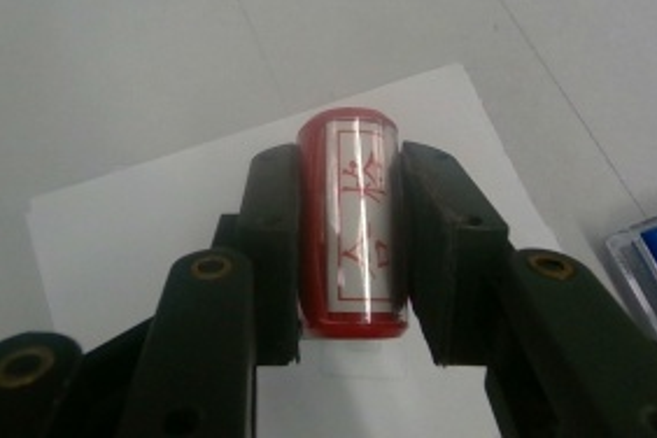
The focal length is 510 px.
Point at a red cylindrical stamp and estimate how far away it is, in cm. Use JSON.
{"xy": [350, 285], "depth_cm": 8.8}
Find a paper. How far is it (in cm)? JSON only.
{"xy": [122, 222], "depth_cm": 15.0}
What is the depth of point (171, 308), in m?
0.063
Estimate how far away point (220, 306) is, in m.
0.063
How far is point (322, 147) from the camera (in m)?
0.097
